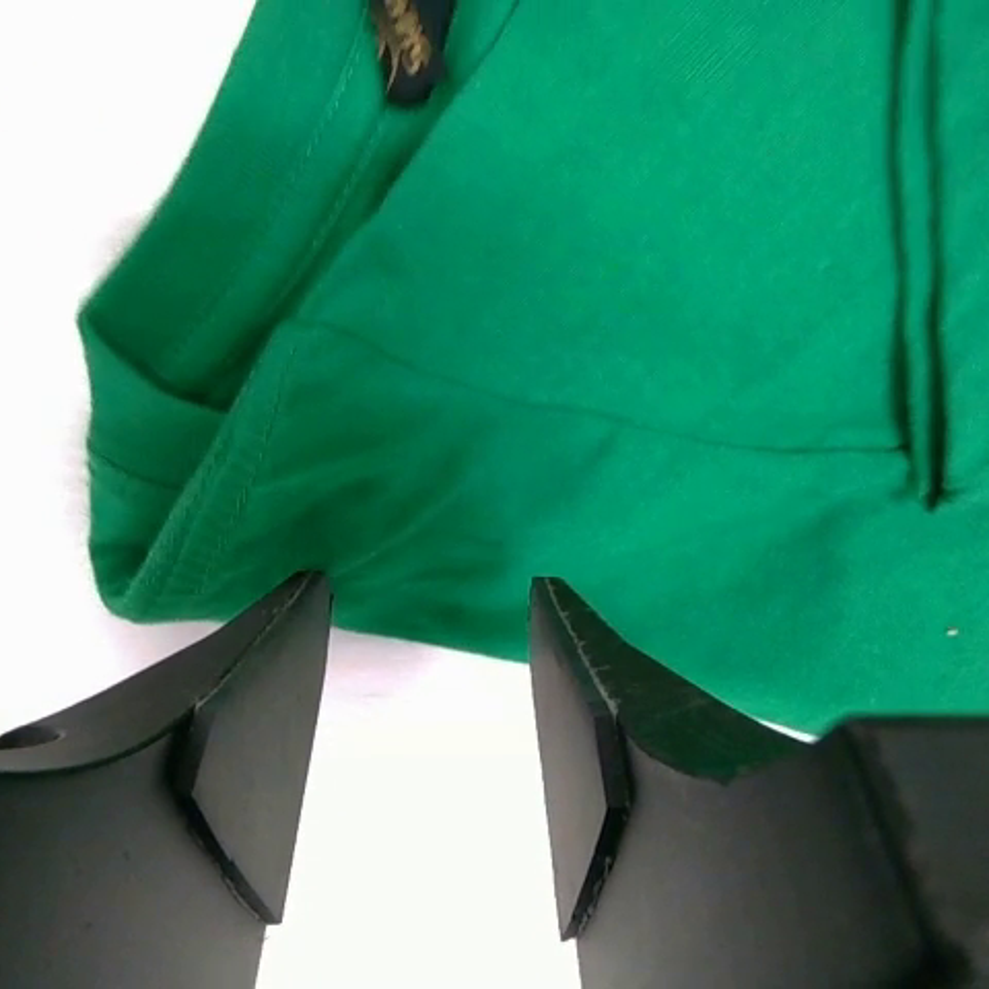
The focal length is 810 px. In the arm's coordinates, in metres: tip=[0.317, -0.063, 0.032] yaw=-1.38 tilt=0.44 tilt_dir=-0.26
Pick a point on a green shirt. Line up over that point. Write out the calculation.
Green shirt: at (635, 312)
Going straight down, the gripper lands at: (413, 551)
Error right in the image ≈ 0.043 m
Error up in the image ≈ 0.046 m
Image right, in the arm's axes = (cos(yaw), sin(yaw)) = (cos(-1.38), sin(-1.38)) = (0.190, -0.982)
Image up, in the arm's axes = (-sin(yaw), cos(yaw)) = (0.982, 0.190)
Move = error right × image right + error up × image up = 0.043 × (0.190, -0.982) + 0.046 × (0.982, 0.190) = (0.053, -0.033) m
Goal = tip + move = (0.317, -0.063) + (0.053, -0.033) = (0.370, -0.096) m
Distance to move = √(0.053² + (-0.033)²) = 0.062 m
Lined up before moving (within 0.02 m)? 0.062 ≥ 0.02, so no
